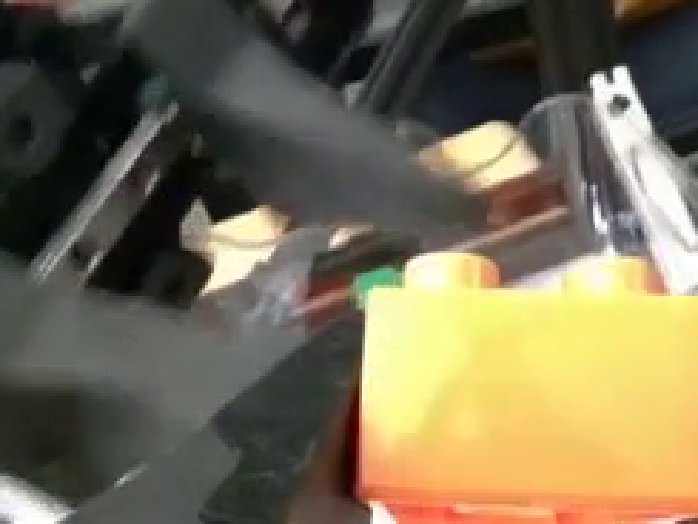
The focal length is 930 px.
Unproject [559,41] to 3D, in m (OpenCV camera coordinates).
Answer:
(0.107, -0.112, 0.456)

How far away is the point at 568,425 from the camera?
0.08m

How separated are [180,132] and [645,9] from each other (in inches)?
47.40

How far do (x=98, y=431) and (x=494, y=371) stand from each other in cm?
8.8

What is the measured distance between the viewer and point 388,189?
0.510 ft

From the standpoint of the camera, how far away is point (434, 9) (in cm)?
43.4

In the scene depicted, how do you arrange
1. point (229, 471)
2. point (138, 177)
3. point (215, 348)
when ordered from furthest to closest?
point (138, 177)
point (215, 348)
point (229, 471)

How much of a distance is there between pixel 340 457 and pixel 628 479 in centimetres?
2.5

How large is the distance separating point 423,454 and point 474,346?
1.0cm

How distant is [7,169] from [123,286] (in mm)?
31

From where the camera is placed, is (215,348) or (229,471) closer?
(229,471)

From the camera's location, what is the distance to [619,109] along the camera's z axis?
47.0 cm

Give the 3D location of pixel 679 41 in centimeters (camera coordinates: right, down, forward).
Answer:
(44.5, -29.7, 120.1)

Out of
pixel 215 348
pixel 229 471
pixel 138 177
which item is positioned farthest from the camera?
pixel 138 177

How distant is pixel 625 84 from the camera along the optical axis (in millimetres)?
472

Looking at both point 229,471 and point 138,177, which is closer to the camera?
point 229,471

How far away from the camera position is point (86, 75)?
0.603 ft

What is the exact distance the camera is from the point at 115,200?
0.18 meters

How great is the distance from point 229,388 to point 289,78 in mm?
59

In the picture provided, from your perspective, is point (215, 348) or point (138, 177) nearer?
point (215, 348)

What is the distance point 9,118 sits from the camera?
6.88 inches

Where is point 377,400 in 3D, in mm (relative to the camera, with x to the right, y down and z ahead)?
(3, 12, 83)

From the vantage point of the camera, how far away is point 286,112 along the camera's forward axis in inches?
6.45
